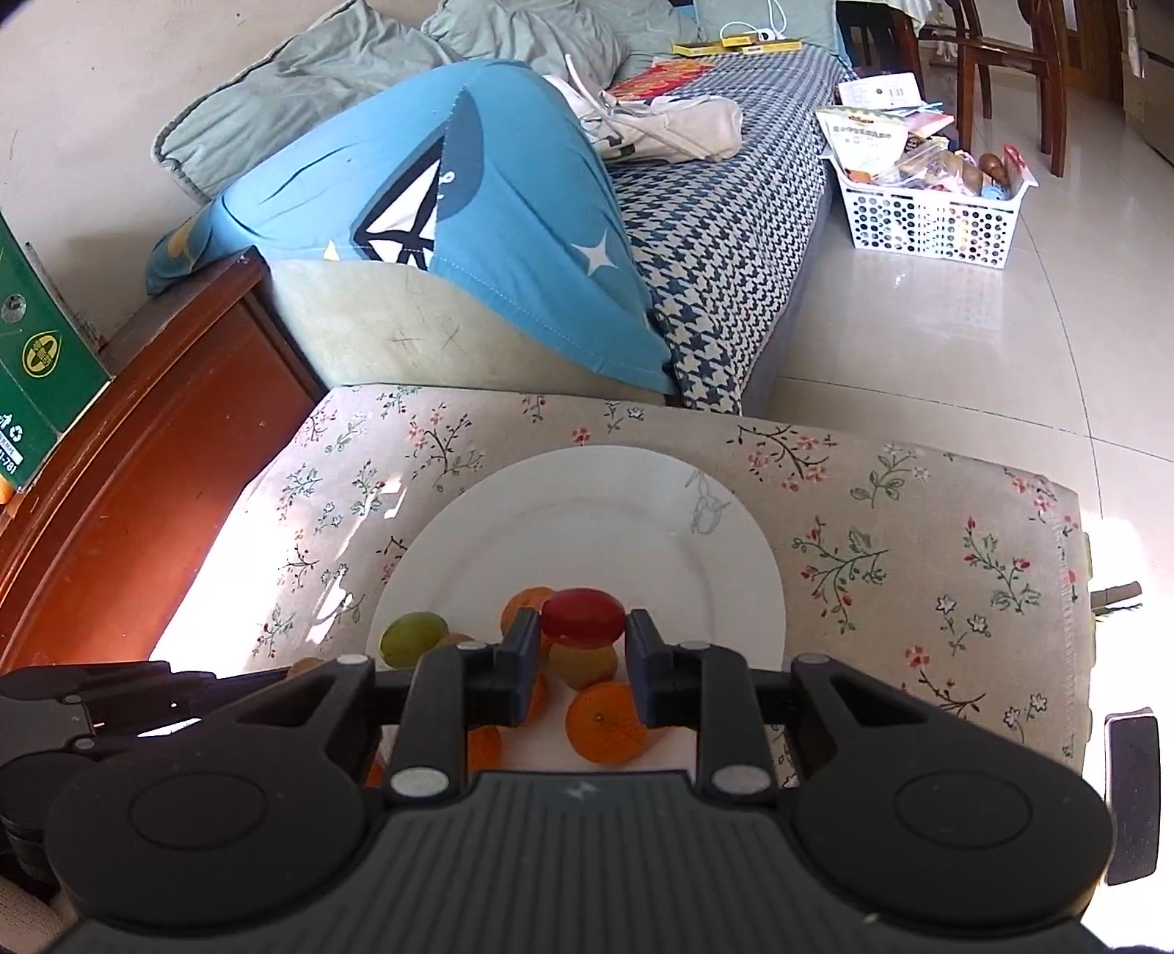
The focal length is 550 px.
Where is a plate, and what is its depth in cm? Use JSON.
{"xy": [588, 500], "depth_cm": 28.5}
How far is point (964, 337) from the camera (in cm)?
73.4
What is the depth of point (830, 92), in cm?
88.6
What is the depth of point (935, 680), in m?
0.181
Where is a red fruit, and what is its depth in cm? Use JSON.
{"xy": [584, 617], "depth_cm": 14.2}
